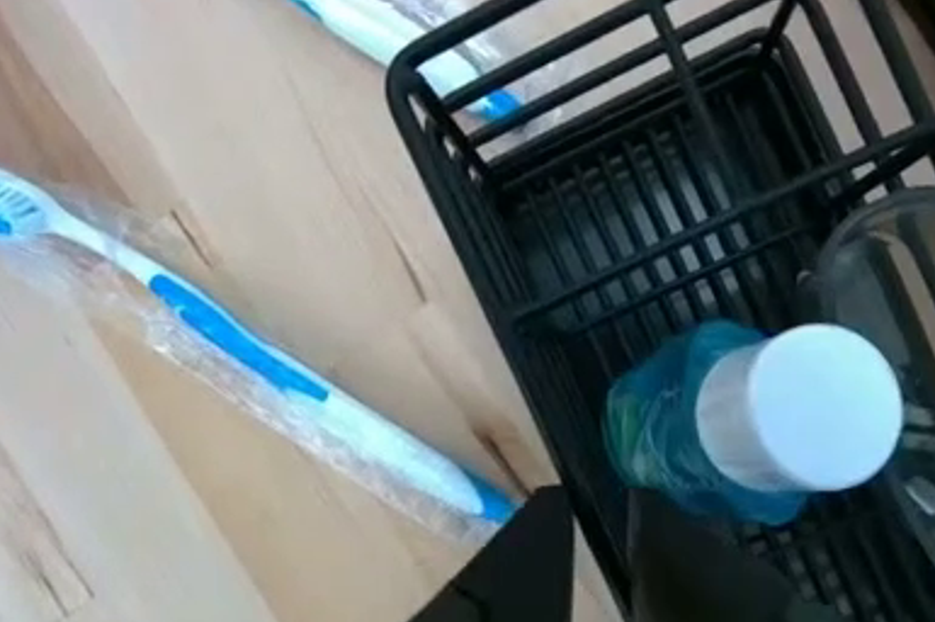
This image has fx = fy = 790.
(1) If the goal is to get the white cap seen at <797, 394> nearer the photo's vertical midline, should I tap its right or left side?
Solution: Right
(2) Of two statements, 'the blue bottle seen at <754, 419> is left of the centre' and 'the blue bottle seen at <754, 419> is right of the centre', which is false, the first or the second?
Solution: The first
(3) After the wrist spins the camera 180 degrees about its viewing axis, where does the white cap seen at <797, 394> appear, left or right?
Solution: Left
